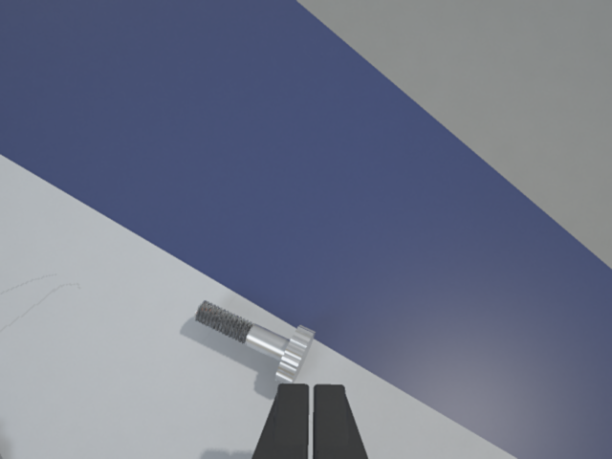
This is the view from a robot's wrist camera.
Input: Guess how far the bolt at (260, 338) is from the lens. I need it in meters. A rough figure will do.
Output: 0.14m
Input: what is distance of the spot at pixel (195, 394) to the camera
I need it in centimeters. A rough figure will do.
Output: 14cm
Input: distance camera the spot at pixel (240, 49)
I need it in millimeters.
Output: 258mm
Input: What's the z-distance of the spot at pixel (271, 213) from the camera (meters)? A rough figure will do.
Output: 0.19m
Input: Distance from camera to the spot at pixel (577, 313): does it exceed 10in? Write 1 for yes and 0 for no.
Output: 0
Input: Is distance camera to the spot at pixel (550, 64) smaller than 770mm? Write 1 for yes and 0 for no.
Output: 0
